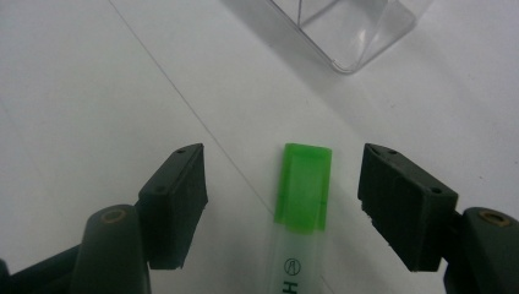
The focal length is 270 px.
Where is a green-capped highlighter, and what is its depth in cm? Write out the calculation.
Location: (300, 218)
Edges: (274, 217), (324, 222)
Size in pixels = √((324 - 274)² + (222 - 217)²) = 50 px
Real size ≈ 2.3 cm
Distance = focal length · real size / size in pixels = 270 · 2.3 / 50 = 12.4 cm
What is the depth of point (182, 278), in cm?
13.3
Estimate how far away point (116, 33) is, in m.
0.172
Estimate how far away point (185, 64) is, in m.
0.162
